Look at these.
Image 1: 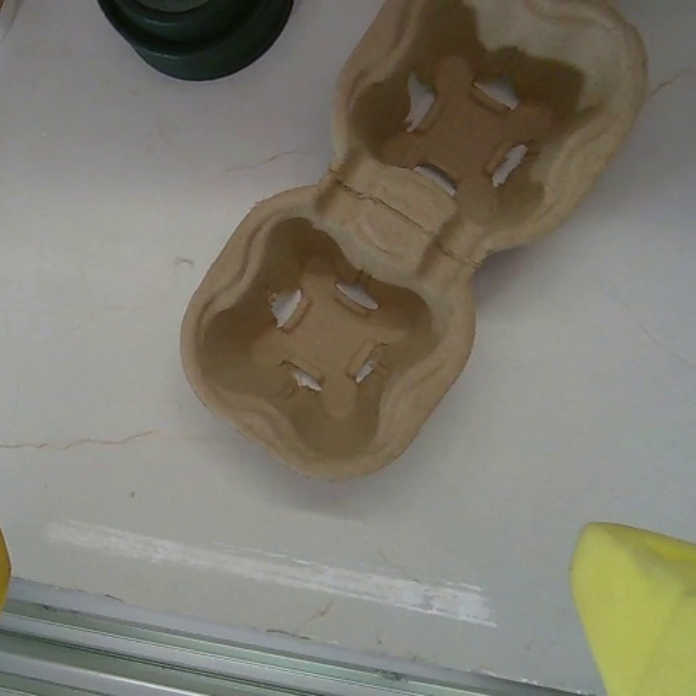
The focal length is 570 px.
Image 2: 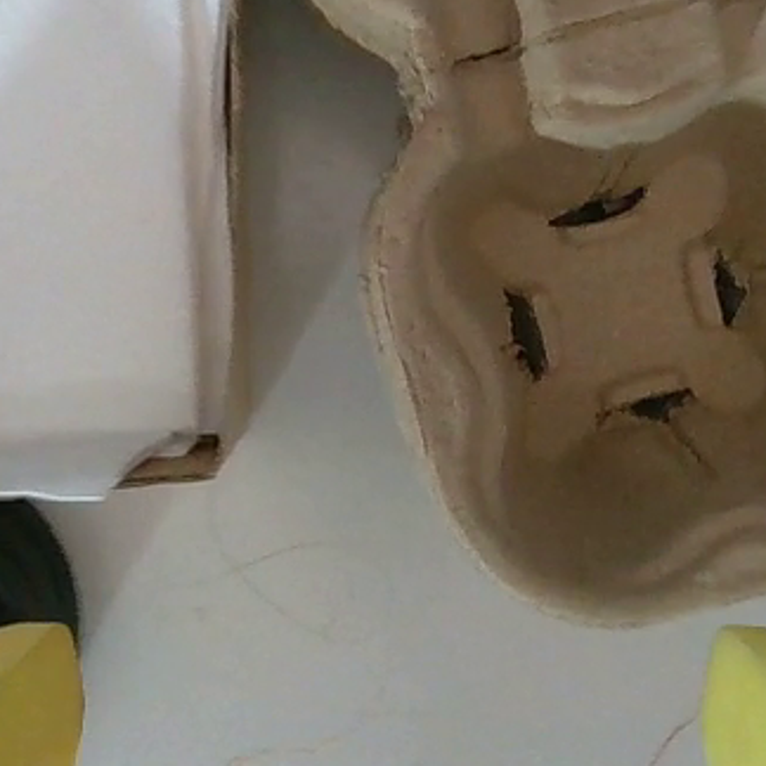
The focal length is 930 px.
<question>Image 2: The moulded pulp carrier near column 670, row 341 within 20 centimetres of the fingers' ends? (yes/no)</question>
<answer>Yes</answer>
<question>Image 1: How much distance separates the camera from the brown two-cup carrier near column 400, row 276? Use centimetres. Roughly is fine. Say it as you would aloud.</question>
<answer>Twenty-three centimetres</answer>
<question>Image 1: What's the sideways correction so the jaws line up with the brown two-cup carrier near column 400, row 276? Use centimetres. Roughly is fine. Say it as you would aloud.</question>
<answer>Right by four centimetres</answer>
